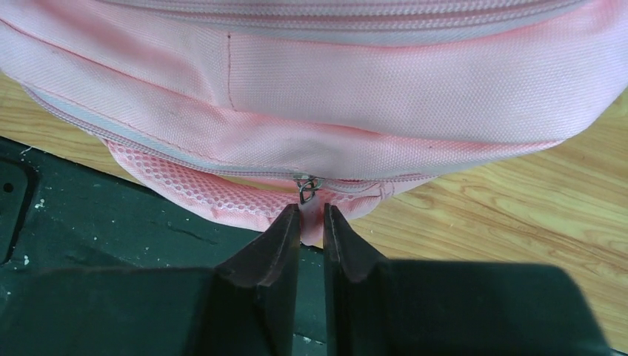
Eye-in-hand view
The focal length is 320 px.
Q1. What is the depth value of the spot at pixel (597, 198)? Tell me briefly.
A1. Approximately 23.0 centimeters.

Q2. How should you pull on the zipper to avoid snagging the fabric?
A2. Slowly, along the zipper's line

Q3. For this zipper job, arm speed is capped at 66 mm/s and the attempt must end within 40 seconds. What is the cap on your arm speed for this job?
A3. 66 mm/s

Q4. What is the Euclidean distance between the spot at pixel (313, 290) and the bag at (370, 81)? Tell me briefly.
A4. I get 17.4 centimeters.

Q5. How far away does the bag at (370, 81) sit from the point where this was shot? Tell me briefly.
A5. Maybe 8.9 centimeters.

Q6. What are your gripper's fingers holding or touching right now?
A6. The pull tab of a zipper

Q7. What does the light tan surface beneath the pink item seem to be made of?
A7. It looks like wood or a wood-grain laminate.

